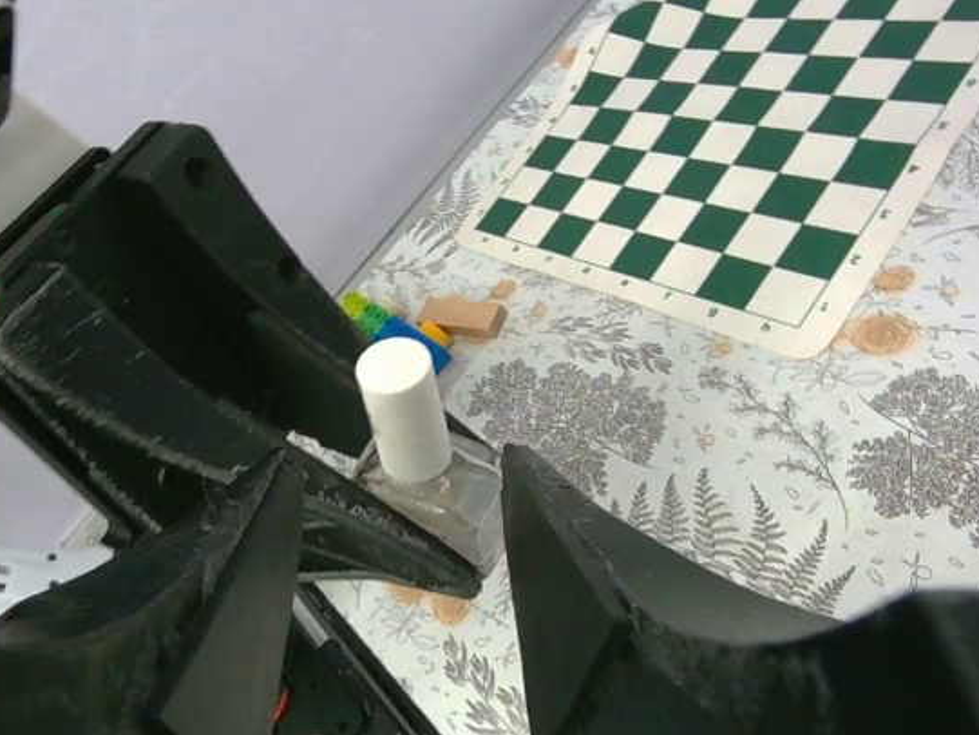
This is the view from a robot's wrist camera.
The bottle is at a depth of 0.171 m.
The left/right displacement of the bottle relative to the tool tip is 0.007 m to the right.
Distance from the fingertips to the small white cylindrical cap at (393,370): 0.019 m.
